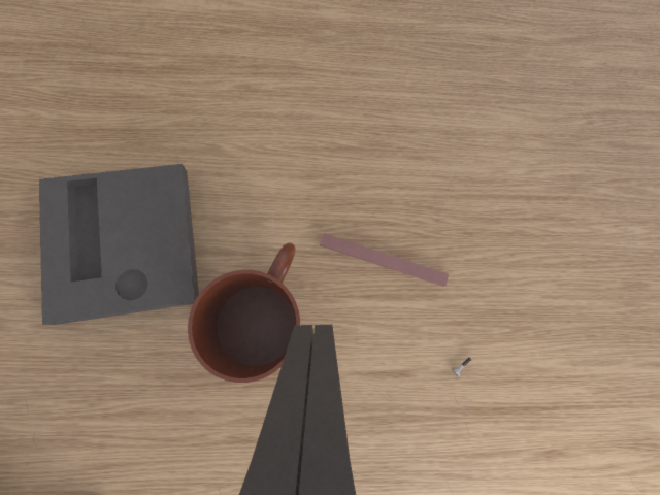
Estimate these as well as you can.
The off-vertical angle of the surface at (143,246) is 90°.
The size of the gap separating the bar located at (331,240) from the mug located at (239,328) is 4 centimetres.
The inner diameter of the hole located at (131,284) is 3 centimetres.
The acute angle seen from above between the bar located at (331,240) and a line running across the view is 18°.
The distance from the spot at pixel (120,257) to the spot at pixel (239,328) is 13 centimetres.
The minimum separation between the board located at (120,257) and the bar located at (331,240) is 12 centimetres.
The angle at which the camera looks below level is 77°.
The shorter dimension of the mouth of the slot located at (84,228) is 3 centimetres.
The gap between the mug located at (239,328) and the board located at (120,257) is 2 centimetres.
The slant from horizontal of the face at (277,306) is 0°.
